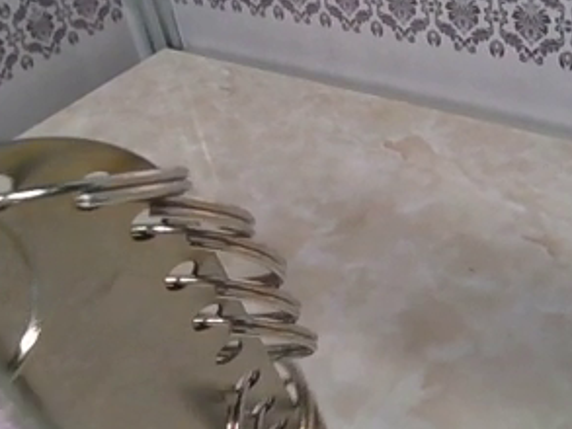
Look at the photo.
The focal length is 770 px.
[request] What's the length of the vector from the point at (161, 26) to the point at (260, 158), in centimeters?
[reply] 32.6 centimetres.
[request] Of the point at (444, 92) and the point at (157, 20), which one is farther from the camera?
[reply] The point at (157, 20).
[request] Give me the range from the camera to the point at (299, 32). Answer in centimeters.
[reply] 75.2 centimetres.
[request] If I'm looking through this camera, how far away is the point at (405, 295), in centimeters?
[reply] 46.8 centimetres.
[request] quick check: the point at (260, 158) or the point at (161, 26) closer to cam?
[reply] The point at (260, 158).
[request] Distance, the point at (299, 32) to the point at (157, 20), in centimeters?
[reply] 20.6 centimetres.
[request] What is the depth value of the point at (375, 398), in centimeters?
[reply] 40.9 centimetres.
